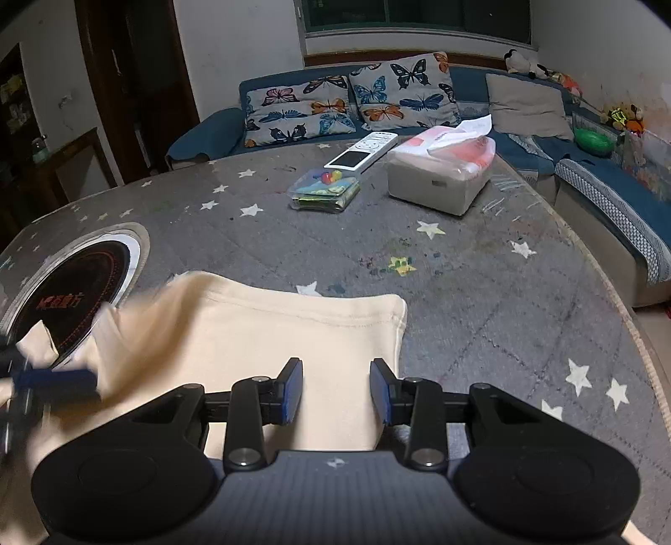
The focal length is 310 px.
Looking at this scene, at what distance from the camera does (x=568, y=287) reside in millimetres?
205

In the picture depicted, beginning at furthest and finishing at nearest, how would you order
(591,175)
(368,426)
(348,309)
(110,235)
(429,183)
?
(591,175), (110,235), (429,183), (348,309), (368,426)

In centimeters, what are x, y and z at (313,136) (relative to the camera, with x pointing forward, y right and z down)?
(149.1, -11.2, -80.1)

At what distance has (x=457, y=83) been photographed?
1.518 m

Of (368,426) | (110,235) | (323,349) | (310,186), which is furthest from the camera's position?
(110,235)

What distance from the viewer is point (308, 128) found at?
1504 millimetres

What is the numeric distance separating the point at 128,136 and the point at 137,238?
100.29 inches

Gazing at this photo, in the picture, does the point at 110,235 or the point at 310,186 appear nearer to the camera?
the point at 310,186

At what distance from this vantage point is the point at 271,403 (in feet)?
0.296

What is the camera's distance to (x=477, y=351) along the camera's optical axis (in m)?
0.180

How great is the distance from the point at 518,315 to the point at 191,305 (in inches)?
9.05

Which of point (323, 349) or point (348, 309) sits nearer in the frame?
point (323, 349)

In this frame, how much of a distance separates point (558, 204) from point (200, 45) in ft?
7.744

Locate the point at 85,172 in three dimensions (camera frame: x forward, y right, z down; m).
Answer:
(1.915, -2.164, -1.026)

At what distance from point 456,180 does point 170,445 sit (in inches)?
11.37

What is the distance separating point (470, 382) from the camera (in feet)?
0.543

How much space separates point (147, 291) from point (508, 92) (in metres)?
2.144

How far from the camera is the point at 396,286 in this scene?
0.229m

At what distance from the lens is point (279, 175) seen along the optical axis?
0.402 meters

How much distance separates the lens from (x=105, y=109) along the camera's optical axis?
1.643 m

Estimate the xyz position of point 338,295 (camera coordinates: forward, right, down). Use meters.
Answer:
(0.227, 0.003, 0.004)

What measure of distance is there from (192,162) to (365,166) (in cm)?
114.5

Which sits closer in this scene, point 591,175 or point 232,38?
point 591,175
